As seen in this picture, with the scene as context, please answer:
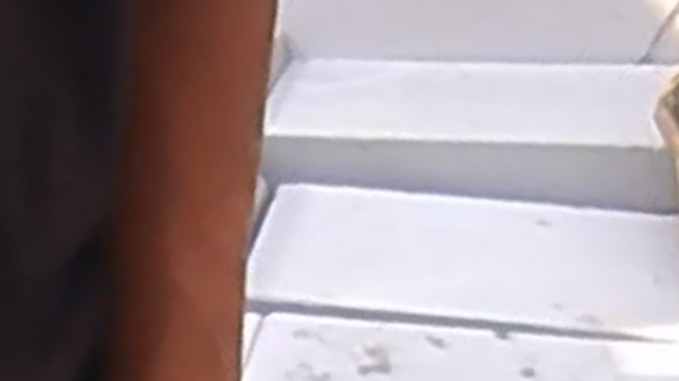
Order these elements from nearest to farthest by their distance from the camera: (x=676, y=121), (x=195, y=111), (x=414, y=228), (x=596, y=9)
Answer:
(x=195, y=111)
(x=676, y=121)
(x=414, y=228)
(x=596, y=9)

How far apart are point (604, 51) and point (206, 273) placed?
119.4 cm

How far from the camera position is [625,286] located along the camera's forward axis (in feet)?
4.403

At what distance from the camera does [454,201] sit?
1.448 meters

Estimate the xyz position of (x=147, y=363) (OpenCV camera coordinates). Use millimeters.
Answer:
(-62, 56, 461)

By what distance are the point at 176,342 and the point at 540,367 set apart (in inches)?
32.12

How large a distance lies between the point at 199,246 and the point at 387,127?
3.608 feet

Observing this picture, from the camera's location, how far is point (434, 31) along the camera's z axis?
5.444 ft

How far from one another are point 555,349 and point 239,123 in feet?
2.721

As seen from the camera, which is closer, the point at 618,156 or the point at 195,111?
the point at 195,111

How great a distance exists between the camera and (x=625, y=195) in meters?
1.426

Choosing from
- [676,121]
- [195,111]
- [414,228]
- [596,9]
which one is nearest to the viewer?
[195,111]

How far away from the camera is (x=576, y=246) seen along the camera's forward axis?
1.403m

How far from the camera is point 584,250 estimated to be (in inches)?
54.96

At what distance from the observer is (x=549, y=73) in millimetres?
1620

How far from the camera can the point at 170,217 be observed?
0.459m

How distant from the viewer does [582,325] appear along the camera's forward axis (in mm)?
1282

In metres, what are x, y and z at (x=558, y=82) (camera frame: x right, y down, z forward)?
(0.253, -0.125, 1.617)

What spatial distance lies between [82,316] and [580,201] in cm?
106.4

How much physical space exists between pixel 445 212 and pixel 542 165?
0.400 feet

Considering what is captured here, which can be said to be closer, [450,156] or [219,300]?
[219,300]

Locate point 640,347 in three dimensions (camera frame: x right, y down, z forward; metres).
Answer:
(0.266, 0.139, 1.251)

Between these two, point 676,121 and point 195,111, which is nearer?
point 195,111
